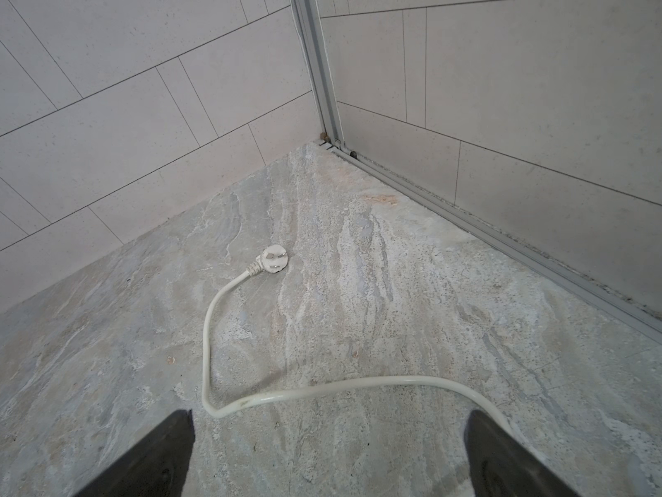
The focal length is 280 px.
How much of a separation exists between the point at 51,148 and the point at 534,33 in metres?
0.613

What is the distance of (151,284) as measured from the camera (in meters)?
0.390

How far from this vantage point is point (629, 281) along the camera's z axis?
261mm

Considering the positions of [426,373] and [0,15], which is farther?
[0,15]

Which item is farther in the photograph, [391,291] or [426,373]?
[391,291]

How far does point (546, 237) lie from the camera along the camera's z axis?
31.3cm

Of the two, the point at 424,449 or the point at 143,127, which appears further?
the point at 143,127

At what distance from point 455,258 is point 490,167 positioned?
0.397 feet

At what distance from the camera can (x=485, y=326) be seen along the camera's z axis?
235 millimetres

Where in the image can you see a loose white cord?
(206,346)

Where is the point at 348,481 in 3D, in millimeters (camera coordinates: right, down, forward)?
(12, 150, 183)

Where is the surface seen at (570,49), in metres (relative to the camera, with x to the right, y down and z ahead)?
(0.183, -0.142, 0.232)

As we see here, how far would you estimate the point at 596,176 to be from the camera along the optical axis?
252 millimetres

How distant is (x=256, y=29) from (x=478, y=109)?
1.249 feet

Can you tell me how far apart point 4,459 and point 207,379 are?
0.225 meters

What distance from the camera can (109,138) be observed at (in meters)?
0.446

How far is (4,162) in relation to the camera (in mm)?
398

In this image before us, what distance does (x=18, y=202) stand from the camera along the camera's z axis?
1.388 feet
